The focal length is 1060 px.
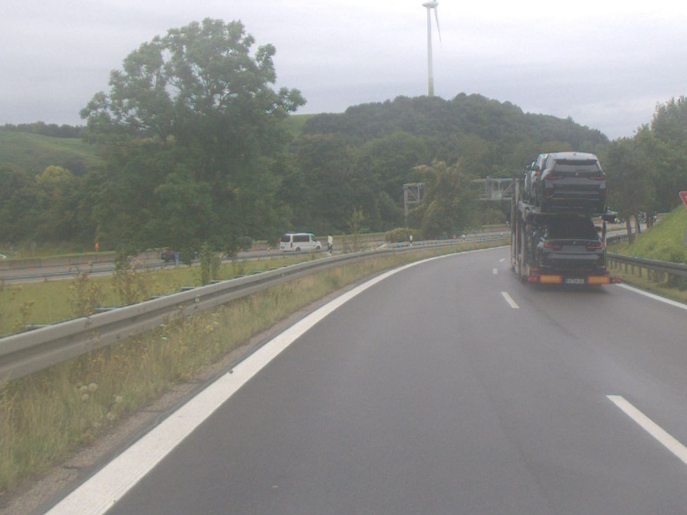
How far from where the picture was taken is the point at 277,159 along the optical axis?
57.4 metres

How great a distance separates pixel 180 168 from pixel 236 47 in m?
7.62

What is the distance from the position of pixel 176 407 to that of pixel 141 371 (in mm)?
1570

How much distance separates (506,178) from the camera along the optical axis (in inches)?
1296

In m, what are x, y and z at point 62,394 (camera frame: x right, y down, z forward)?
(-2.26, 1.05, 8.73)

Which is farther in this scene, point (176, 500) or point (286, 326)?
point (286, 326)

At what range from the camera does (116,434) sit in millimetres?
8126

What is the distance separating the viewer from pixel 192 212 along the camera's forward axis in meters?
51.9

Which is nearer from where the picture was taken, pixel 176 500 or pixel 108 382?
pixel 176 500

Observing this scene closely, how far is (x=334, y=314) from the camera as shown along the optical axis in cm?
1986

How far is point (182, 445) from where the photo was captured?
7.73 meters

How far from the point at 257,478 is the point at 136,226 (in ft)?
171

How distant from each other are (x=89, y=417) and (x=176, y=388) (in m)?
2.35

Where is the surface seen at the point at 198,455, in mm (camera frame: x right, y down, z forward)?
(-986, 1283, 7358)

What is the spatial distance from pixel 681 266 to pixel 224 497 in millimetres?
25666

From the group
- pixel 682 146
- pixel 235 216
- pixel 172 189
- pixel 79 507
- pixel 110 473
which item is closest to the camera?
pixel 79 507

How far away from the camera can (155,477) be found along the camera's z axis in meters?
6.71

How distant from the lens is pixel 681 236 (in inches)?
1176

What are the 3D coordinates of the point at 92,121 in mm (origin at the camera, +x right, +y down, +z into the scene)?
(-11925, -6180, 51318)

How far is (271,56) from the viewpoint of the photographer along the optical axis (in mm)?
52749

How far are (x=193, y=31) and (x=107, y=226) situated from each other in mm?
10011

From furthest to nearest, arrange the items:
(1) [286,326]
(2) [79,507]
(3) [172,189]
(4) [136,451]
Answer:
(3) [172,189], (1) [286,326], (4) [136,451], (2) [79,507]

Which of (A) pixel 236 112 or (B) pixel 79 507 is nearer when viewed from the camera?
(B) pixel 79 507
